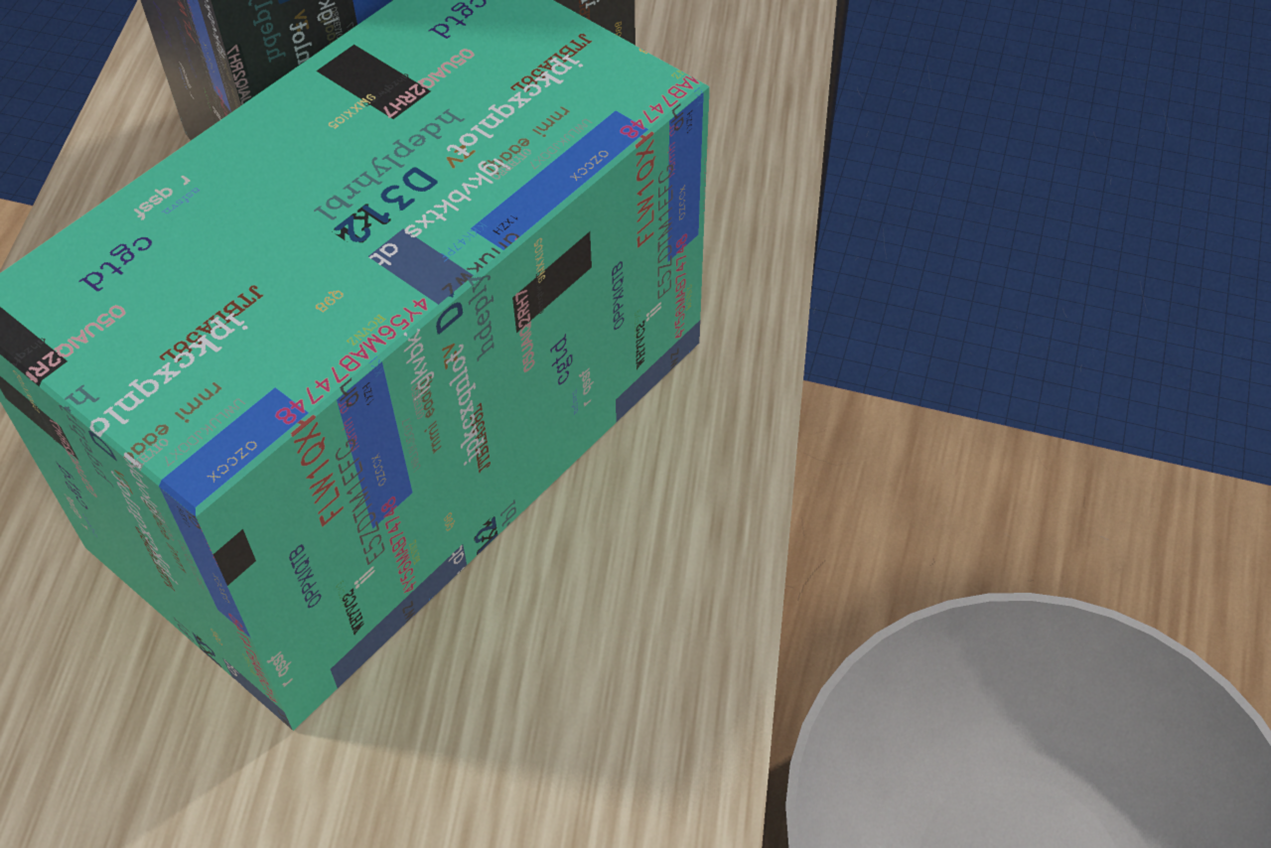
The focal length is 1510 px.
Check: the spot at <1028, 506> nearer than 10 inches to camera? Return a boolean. false
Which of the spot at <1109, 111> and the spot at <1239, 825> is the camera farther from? the spot at <1109, 111>
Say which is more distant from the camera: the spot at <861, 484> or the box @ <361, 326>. the spot at <861, 484>
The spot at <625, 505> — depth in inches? approximately 12.3 inches
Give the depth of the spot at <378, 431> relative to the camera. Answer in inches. approximately 9.8 inches
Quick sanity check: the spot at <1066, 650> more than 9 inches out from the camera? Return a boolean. true
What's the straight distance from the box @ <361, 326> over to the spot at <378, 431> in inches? approximately 0.7 inches
